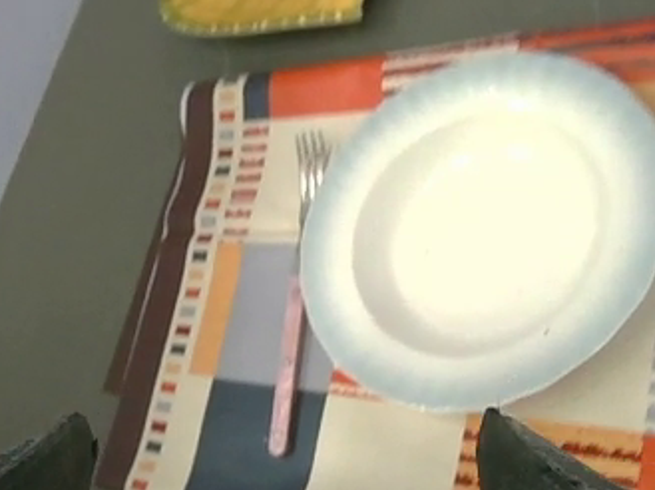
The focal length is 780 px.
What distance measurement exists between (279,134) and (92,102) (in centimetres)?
23.5

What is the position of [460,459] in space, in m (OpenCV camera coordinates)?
(0.072, 0.115, 0.413)

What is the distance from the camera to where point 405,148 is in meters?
0.48

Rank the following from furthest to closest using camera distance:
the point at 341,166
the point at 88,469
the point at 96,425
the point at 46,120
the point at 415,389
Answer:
the point at 46,120
the point at 96,425
the point at 341,166
the point at 415,389
the point at 88,469

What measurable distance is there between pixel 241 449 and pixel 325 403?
66 mm

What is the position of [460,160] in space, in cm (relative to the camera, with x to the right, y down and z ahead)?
(7.8, -4.9, 47.0)

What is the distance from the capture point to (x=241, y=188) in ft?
1.89

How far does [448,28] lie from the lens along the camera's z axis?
53.8cm

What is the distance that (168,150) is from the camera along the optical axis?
638mm

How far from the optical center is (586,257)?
40.8 cm

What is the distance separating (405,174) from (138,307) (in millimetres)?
235

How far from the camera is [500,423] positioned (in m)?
0.14

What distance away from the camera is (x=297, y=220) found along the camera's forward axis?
53.6 centimetres

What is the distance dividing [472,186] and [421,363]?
11.5 centimetres

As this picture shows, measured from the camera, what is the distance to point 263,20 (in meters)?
0.59

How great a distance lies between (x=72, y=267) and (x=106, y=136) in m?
0.12

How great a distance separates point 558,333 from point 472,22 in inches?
9.50

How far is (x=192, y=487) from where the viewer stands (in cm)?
49.5

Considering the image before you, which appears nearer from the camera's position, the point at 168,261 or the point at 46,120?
the point at 168,261

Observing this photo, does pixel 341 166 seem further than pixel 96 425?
No

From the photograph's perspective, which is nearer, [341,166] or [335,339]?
[335,339]

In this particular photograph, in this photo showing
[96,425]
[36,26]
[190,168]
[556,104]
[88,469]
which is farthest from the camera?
[36,26]

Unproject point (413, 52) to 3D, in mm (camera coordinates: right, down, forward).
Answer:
(57, -127, 537)
